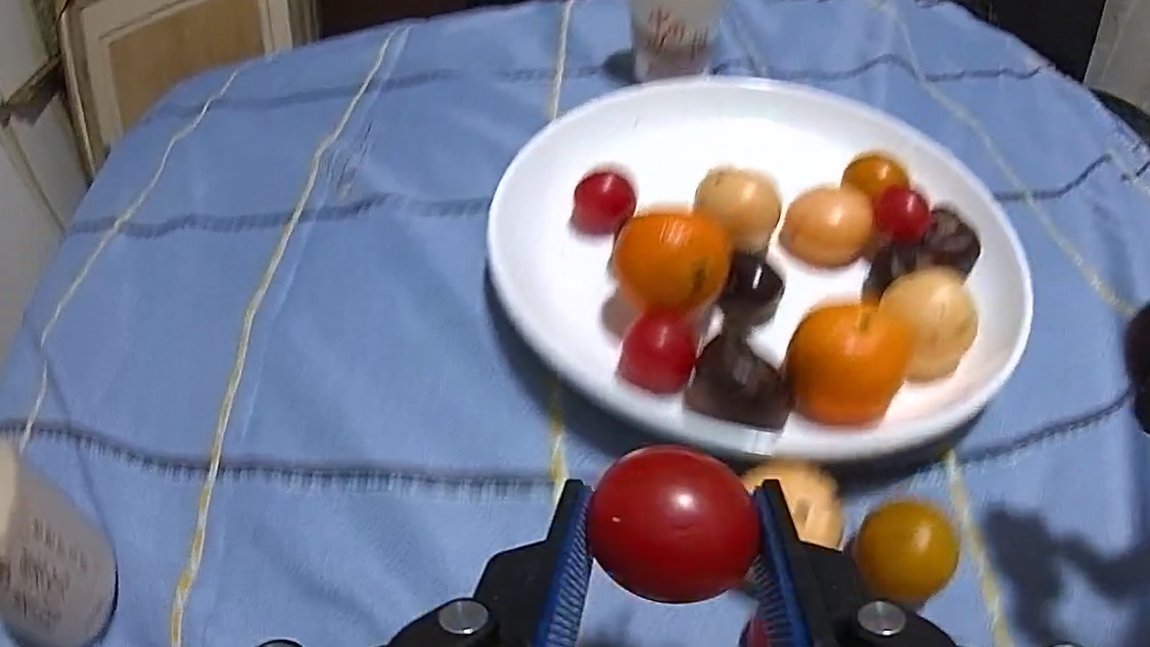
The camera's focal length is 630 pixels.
(1) To blur out the orange at pixel [845, 352] for privacy, which half of the image should I blur, left or right?
A) left
B) right
Solution: B
(2) After exchanging the two side halves of this picture, would the left half contain the orange at pixel [845, 352]?
A) yes
B) no
Solution: A
